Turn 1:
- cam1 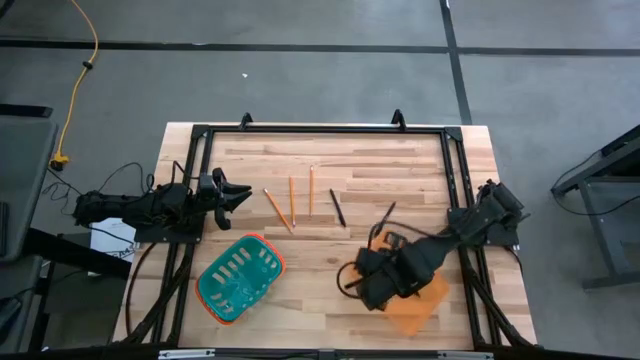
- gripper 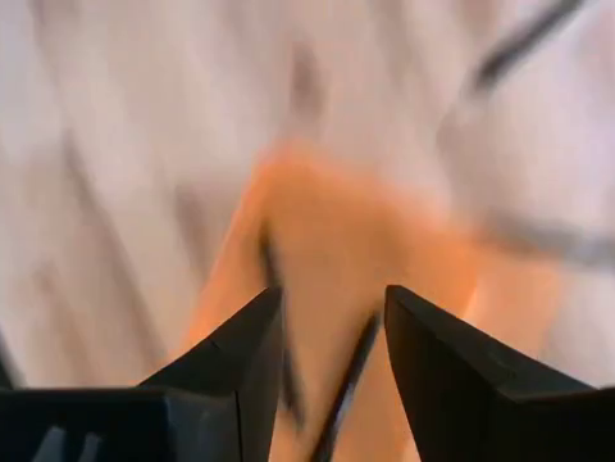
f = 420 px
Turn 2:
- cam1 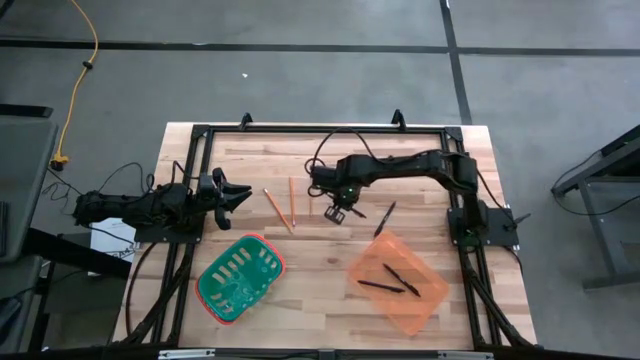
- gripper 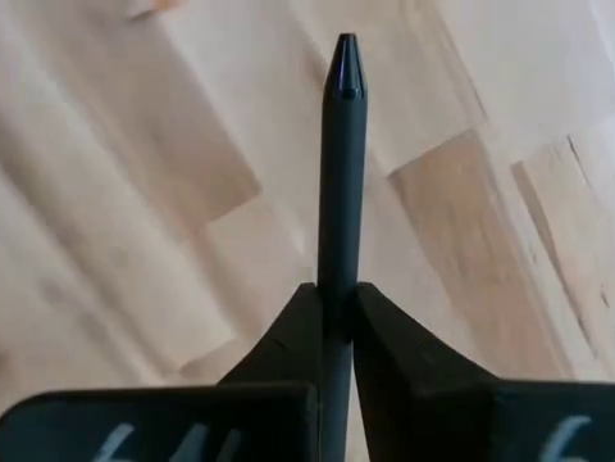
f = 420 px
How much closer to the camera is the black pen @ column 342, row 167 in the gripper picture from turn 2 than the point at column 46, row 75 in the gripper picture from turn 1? 182 mm
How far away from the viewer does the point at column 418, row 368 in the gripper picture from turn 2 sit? about 64 mm
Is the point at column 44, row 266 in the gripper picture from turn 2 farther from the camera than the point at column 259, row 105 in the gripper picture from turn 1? no
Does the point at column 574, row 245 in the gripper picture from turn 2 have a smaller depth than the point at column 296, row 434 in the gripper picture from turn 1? yes
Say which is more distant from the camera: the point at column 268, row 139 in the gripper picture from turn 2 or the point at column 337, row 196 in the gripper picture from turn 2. the point at column 268, row 139 in the gripper picture from turn 2
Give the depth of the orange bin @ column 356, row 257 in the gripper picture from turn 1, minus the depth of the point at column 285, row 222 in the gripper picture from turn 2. 127 mm
